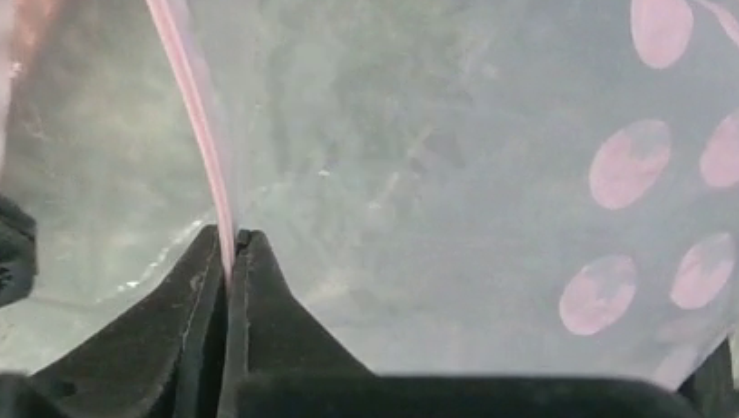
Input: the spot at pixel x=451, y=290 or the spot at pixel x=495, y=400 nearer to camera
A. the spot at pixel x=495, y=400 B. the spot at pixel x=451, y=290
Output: A
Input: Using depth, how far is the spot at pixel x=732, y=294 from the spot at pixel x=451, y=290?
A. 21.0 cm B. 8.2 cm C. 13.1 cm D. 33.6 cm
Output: C
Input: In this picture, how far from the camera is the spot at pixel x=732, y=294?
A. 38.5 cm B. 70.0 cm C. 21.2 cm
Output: A
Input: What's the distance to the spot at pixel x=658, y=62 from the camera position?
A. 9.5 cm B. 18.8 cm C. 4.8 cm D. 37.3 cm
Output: D
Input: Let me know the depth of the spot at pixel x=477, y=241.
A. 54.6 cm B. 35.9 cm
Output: B
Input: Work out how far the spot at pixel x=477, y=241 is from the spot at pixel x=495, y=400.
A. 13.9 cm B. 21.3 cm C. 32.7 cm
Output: C
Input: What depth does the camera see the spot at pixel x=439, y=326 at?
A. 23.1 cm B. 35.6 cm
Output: B
